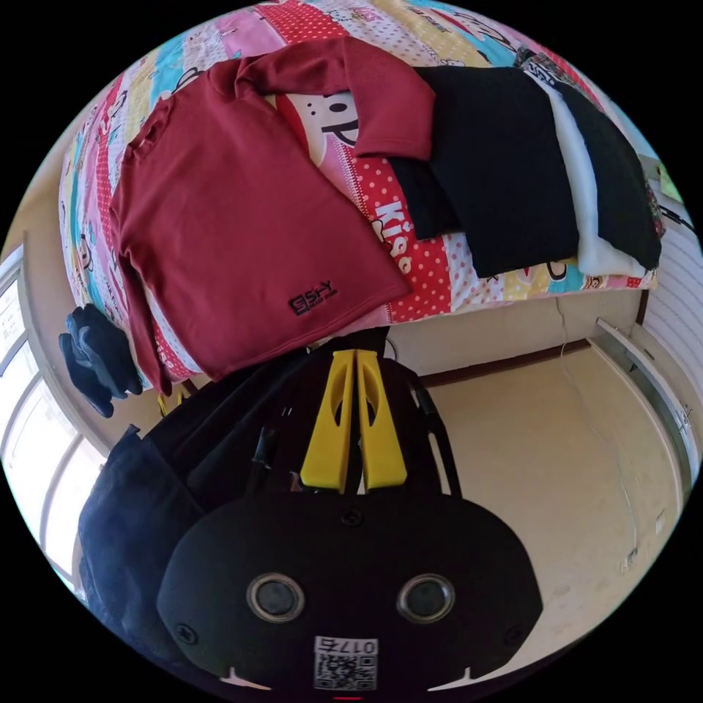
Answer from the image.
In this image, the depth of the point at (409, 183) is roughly 17.1 cm.
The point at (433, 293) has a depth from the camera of 24.8 cm.
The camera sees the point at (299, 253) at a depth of 23.1 cm.
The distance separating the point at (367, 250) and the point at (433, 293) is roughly 10.2 cm.
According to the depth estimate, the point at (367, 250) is 21.9 cm from the camera.
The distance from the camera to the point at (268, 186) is 18.9 cm.
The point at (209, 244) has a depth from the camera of 23.1 cm.
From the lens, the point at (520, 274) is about 21.1 cm away.
